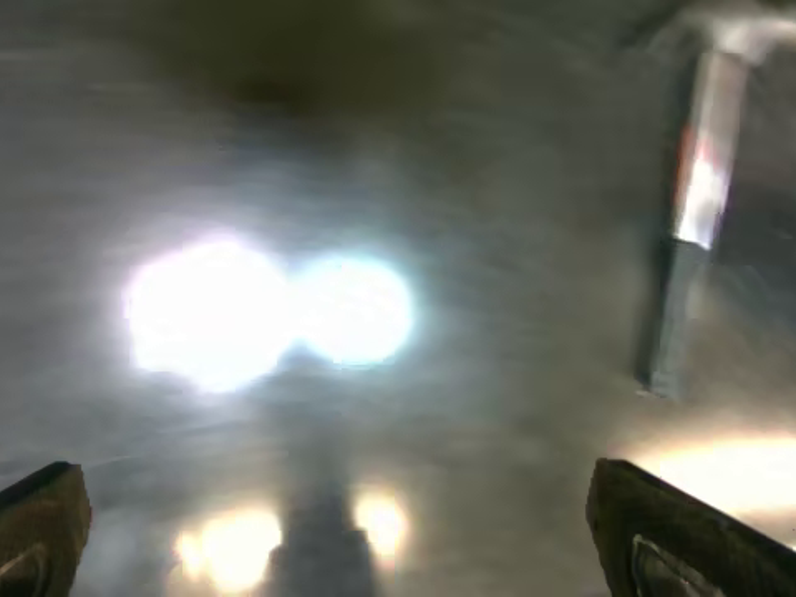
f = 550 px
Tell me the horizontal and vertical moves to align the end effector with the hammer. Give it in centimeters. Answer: Right 16.5 cm, then up 6.9 cm.
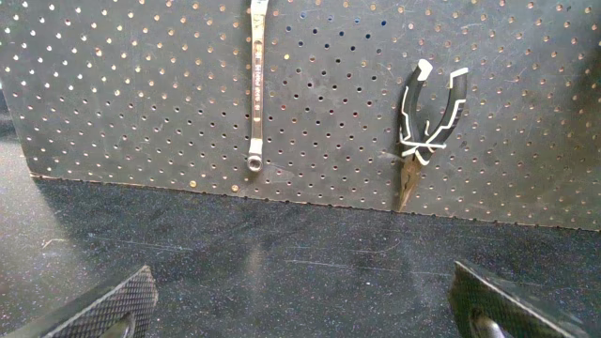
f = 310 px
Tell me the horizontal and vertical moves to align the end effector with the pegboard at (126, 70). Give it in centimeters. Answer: Left 19.6 cm, then up 2.4 cm.
